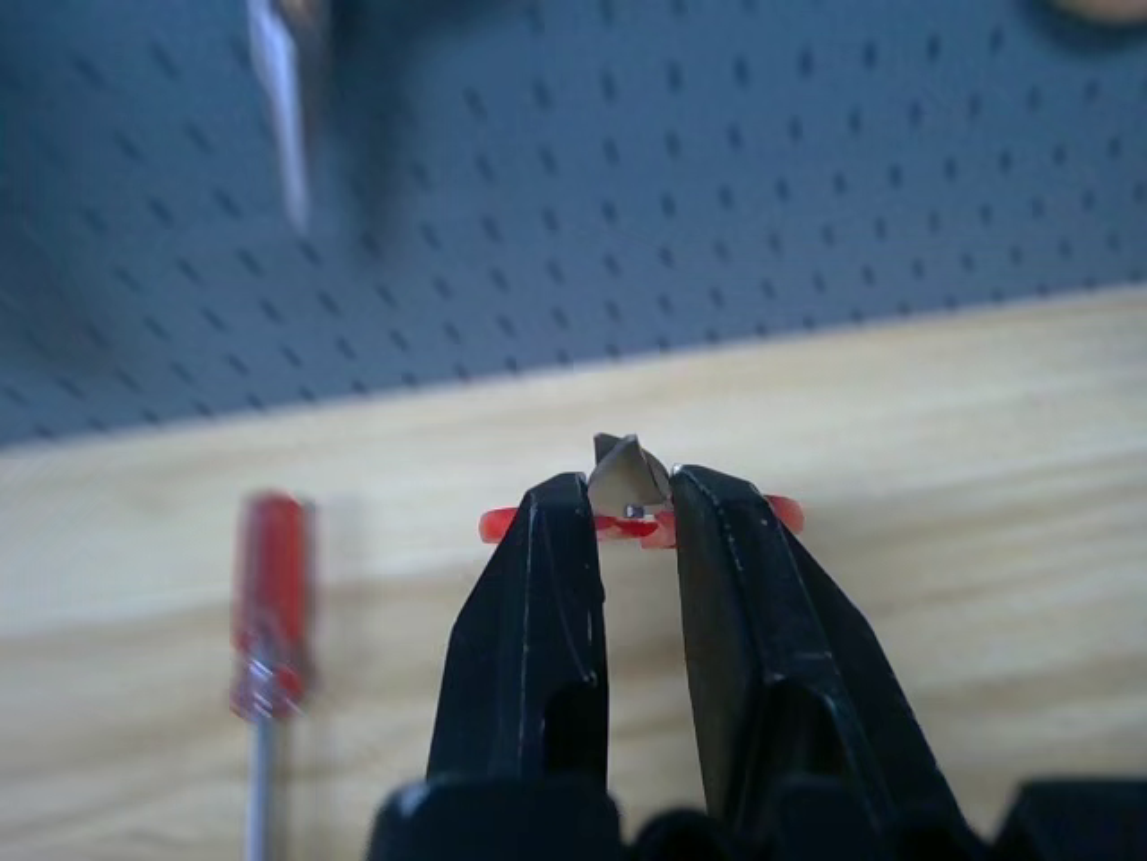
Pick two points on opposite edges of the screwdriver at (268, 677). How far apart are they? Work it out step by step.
Physical size ≈ 2.3 cm
Endpoints: (235, 677), (305, 677)
Size in the image = 305 - 235 = 70 px
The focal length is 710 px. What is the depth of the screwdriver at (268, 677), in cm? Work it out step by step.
Depth = focal length · physical size / size in the image = 710 · 2.3 / 70 = 23.3 cm
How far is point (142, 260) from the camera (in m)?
0.277
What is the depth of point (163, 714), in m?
0.237
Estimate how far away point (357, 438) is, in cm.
32.1
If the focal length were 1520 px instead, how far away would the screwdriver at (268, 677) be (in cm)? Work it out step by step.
Depth = focal length · physical size / size in the image = 1520 · 2.3 / 70 = 49.9 cm
